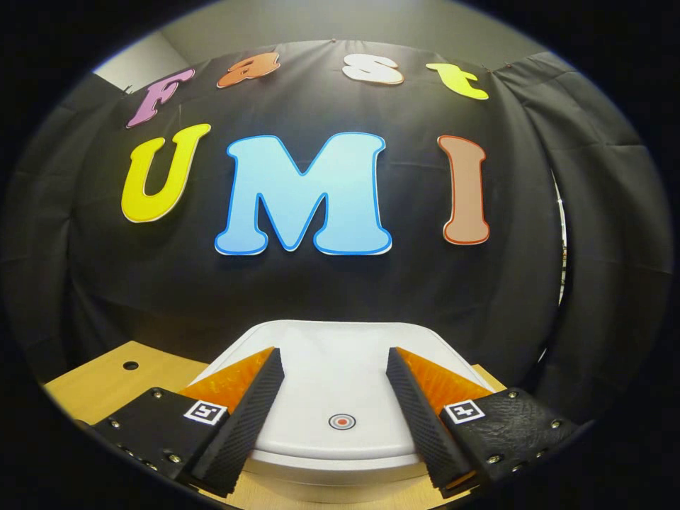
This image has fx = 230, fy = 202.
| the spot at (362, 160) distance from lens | 414 mm |
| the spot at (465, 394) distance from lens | 78 mm |
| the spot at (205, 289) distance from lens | 423 mm |
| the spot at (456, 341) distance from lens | 499 mm |
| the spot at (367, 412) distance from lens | 107 mm |
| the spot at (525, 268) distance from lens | 459 mm |
